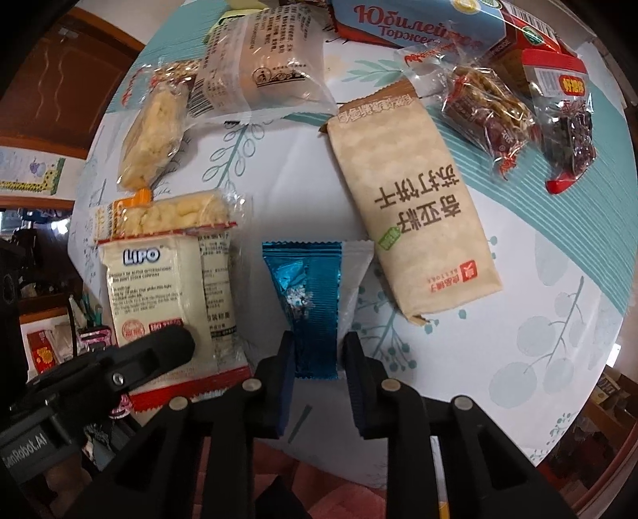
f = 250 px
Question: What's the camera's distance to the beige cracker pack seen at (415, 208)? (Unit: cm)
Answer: 10.7 centimeters

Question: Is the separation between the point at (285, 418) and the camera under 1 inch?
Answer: No

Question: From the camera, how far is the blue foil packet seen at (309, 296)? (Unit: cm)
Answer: 11.5 centimeters

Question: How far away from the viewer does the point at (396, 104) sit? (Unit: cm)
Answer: 10.3 centimeters

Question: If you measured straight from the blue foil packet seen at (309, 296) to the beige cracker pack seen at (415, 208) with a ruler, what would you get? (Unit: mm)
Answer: 66 millimeters

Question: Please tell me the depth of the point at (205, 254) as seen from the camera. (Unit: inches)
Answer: 4.2 inches

